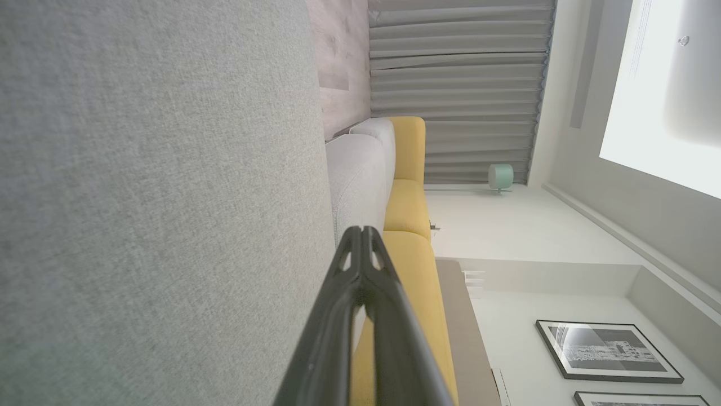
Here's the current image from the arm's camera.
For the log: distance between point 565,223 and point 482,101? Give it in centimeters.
Close to 169.7 centimeters.
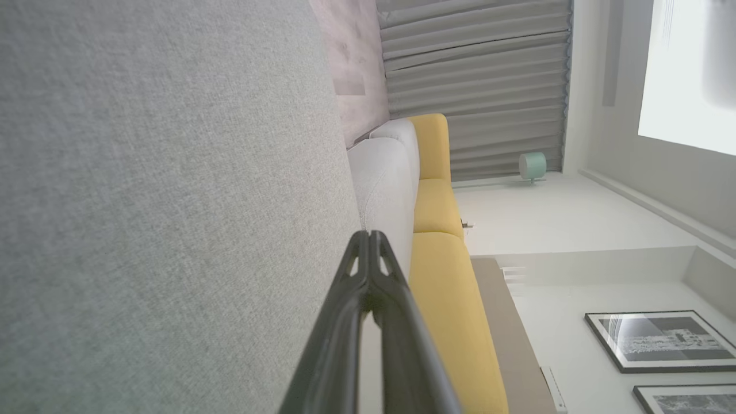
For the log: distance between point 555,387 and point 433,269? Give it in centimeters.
Close to 65.9 centimeters.
